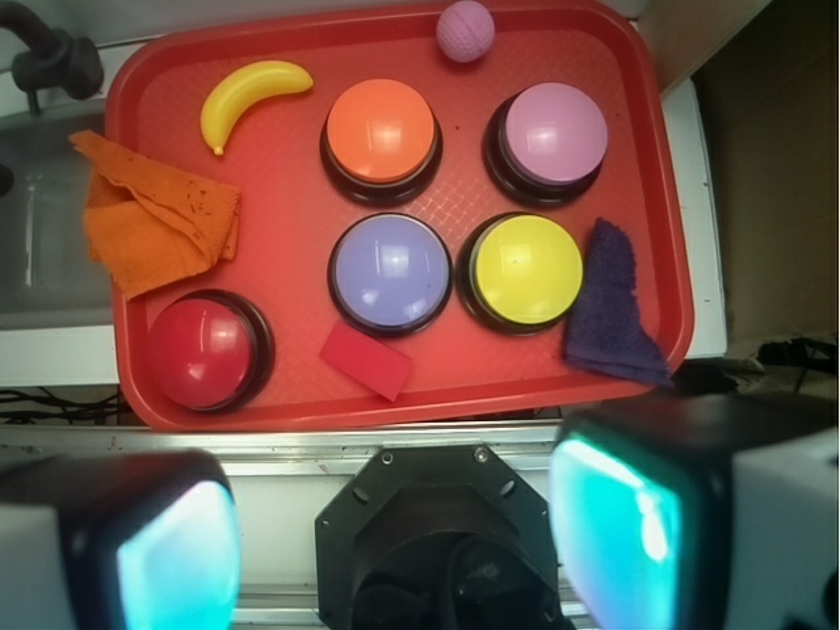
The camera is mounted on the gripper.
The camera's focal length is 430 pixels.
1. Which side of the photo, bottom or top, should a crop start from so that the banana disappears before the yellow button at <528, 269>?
top
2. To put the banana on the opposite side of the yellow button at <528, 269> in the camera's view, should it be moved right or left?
right
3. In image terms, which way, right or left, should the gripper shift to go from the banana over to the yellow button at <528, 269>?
right
